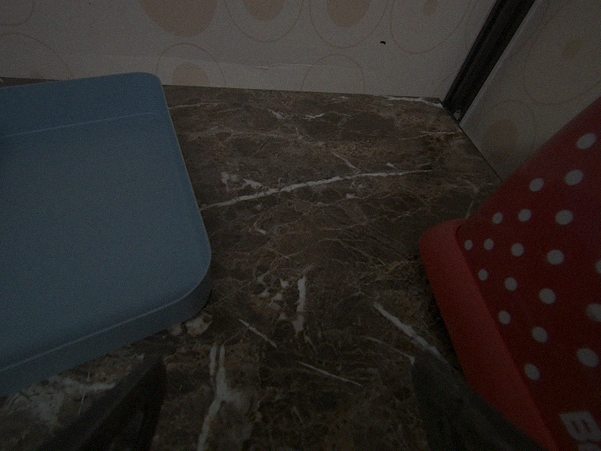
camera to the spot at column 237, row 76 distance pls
I'd say 15.3 inches.
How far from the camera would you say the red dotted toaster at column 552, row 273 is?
Roughly 4.7 inches.
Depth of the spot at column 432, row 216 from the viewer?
Estimated at 9.7 inches.
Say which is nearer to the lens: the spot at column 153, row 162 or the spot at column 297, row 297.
That's the spot at column 297, row 297.
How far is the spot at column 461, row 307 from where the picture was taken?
6.2 inches.
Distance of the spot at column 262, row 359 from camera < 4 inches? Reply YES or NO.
NO
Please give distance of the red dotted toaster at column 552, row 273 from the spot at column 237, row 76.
They're about 16.3 inches apart.
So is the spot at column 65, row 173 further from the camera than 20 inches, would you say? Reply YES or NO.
NO
